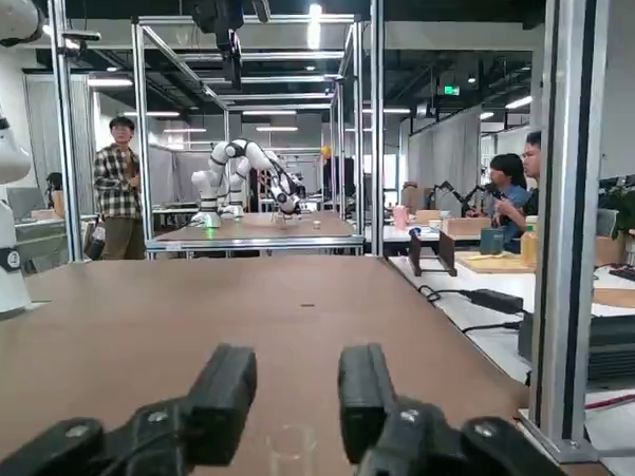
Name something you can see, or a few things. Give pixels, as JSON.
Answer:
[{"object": "small clear tube", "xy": [292, 450]}]

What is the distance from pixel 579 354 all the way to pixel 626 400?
0.597 ft

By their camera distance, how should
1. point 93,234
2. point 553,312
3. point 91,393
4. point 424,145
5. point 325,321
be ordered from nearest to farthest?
point 553,312 → point 91,393 → point 325,321 → point 93,234 → point 424,145

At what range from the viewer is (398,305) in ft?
3.041

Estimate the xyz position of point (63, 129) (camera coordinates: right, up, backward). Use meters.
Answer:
(-0.987, 0.424, -1.596)

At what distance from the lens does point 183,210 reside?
511.7 cm

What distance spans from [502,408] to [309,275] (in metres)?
0.830

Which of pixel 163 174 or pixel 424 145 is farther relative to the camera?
pixel 424 145

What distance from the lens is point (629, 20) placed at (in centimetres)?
400.6

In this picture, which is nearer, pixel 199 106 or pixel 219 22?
pixel 219 22

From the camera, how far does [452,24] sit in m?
5.156

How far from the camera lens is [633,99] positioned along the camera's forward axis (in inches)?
155.75

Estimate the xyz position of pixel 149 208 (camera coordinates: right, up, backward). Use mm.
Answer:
(-1018, 180, -2489)

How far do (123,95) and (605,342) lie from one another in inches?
284.71

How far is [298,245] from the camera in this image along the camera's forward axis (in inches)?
89.07

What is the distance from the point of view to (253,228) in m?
2.946

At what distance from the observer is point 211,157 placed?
106.26 inches

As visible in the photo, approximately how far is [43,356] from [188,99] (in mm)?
6043
